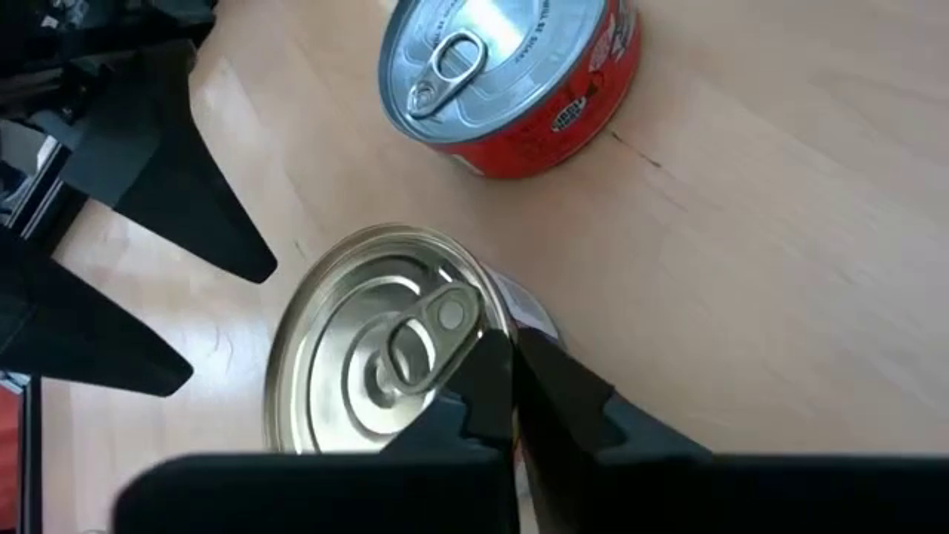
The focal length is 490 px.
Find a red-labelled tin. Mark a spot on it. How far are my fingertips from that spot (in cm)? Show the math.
Where the fingertips would meet: pixel (517, 347), depth ≈ 10.9 cm
Red-labelled tin: pixel (512, 82), depth ≈ 14.4 cm
Forward = object depth − fingertip depth = 14.4 − 10.9 = 3.5 cm
Right of the fingertips ≈ 0.2 cm
Down from the fingertips ≈ -7.3 cm
Total distance = √(forward² + right² + down²) = √(3.5² + 0.2² + (-7.3)²) = 8.1 cm
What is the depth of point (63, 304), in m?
0.10
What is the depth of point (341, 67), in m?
0.24
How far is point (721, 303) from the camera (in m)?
0.12
